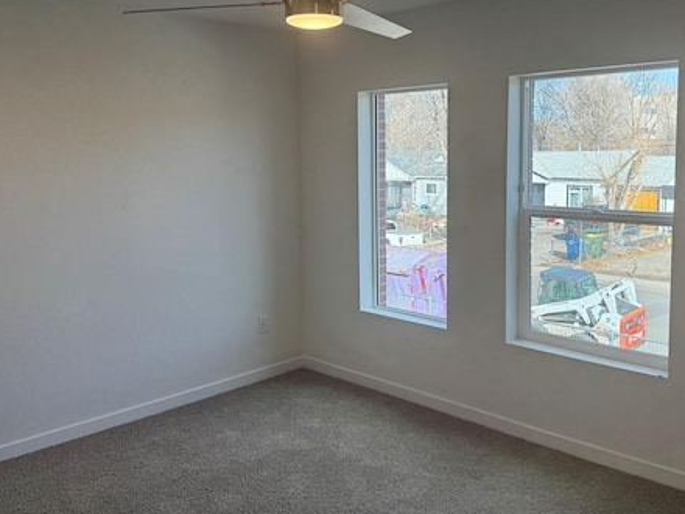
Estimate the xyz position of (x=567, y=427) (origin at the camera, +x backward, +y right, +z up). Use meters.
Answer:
(-3.54, 1.16, -0.87)

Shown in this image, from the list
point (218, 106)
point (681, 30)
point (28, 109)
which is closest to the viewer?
point (681, 30)

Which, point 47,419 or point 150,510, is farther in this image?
point 47,419

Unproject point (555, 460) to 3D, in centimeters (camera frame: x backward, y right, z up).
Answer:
(-345, 106, -101)

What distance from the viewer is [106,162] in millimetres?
3768

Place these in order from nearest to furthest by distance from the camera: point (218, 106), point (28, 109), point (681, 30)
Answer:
1. point (681, 30)
2. point (28, 109)
3. point (218, 106)

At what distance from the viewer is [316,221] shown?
4.72m

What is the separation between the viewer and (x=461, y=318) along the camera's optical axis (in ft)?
13.0

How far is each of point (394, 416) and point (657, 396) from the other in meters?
1.47

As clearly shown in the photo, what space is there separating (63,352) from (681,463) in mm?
3134

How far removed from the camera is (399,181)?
436 cm

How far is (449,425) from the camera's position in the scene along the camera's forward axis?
12.8 ft

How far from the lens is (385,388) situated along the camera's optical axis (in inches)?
174

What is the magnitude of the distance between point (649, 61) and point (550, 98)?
580mm

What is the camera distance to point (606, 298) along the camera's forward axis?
3454mm

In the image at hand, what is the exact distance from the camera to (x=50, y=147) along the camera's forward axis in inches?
139

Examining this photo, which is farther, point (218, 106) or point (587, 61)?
point (218, 106)

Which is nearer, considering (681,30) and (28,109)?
(681,30)

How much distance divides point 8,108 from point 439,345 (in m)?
2.68

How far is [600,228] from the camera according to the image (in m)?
3.41

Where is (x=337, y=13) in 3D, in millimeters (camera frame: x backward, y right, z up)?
(-2195, -18, 805)

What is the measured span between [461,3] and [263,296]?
2284mm

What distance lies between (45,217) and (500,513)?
265 cm
